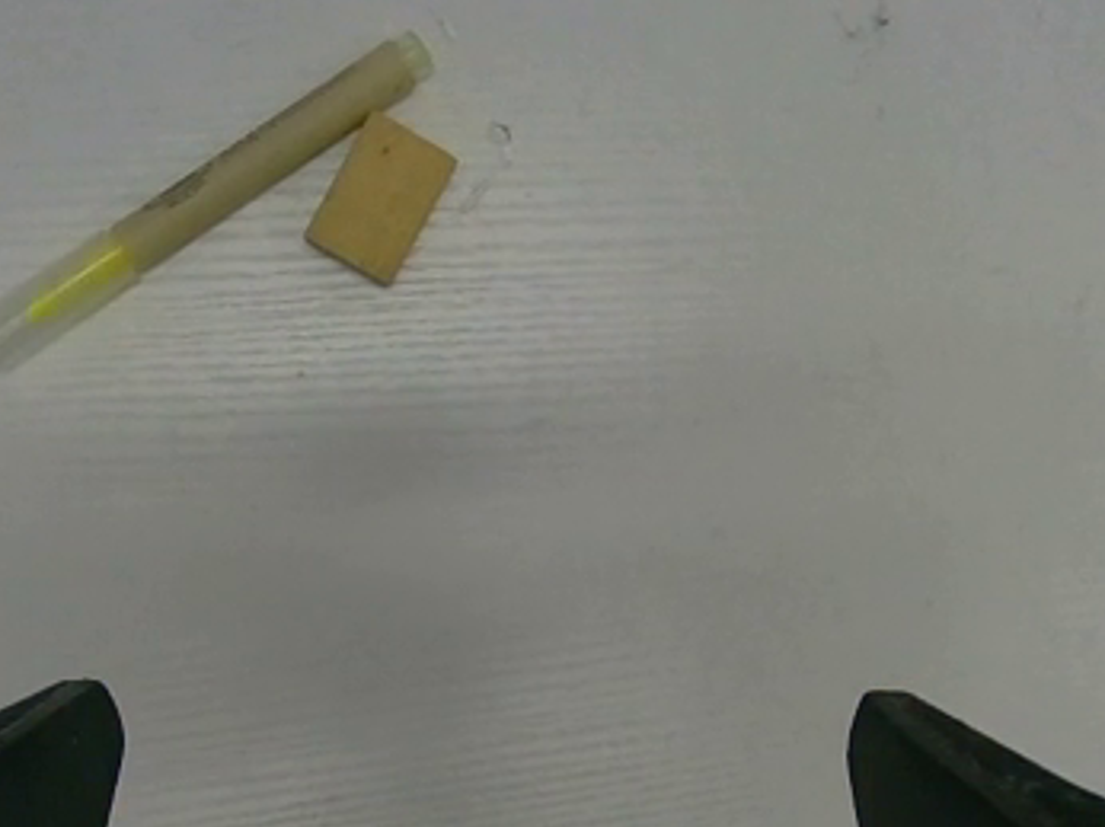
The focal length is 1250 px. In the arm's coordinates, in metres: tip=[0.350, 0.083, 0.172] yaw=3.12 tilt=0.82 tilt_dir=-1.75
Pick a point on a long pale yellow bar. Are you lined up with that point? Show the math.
Long pale yellow bar: pixel (106, 266)
Going straight down, the gripper lands at: (403, 591)
Error right in the picture ≈ -0.066 m
Error up in the picture ≈ 0.074 m
Picture right, in the arm's axes = (cos(yaw), sin(yaw)) = (cos(3.12), sin(3.12)) = (-1.000, 0.022)
Picture up, in the arm's axes = (-sin(yaw), cos(yaw)) = (-0.022, -1.000)
Move = error right × picture right + error up × picture up = -0.066 × (-1.000, 0.022) + 0.074 × (-0.022, -1.000) = (0.064, -0.075) m
Target = tip + move = (0.350, 0.083) + (0.064, -0.075) = (0.414, 0.008) m
Distance to move = √(0.064² + (-0.075)²) = 0.099 m
Lined up (within 0.02 m)? 0.099 ≥ 0.02, so no
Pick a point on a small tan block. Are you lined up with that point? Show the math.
Small tan block: pixel (391, 183)
Going straight down, the gripper lands at: (403, 591)
Error right in the picture ≈ -0.003 m
Error up in the picture ≈ 0.093 m
Picture right, in the arm's axes = (cos(yaw), sin(yaw)) = (cos(3.12), sin(3.12)) = (-1.000, 0.022)
Picture up, in the arm's axes = (-sin(yaw), cos(yaw)) = (-0.022, -1.000)
Move = error right × picture right + error up × picture up = -0.003 × (-1.000, 0.022) + 0.093 × (-0.022, -1.000) = (0.001, -0.093) m
Target = tip + move = (0.350, 0.083) + (0.001, -0.093) = (0.351, -0.010) m
Distance to move = √(0.001² + (-0.093)²) = 0.093 m
Lined up (within 0.02 m)? 0.093 ≥ 0.02, so no
